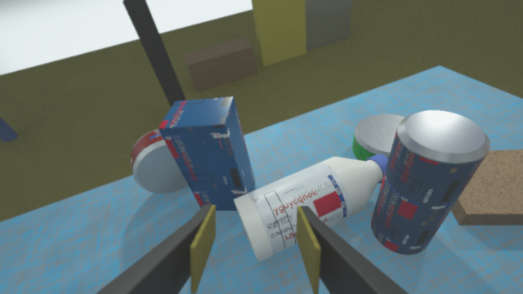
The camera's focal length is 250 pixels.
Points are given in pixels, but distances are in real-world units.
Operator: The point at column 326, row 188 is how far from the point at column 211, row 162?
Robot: 11.4 cm
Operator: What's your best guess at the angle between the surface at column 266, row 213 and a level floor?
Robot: 22 degrees
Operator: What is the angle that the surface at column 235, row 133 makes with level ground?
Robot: 90 degrees
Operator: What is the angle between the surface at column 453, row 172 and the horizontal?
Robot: 90 degrees
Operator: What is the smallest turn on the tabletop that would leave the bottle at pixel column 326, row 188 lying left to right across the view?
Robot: 23 degrees
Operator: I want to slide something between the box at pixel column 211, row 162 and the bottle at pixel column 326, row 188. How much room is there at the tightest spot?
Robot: 0.7 cm
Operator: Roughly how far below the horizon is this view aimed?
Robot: 42 degrees
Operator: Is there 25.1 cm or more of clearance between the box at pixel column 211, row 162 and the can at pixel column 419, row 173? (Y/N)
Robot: N
